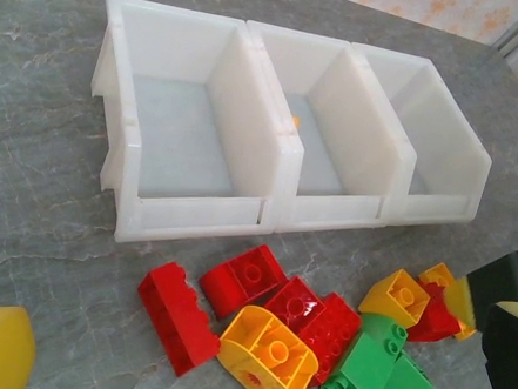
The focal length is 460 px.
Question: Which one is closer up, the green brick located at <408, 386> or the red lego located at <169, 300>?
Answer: The red lego

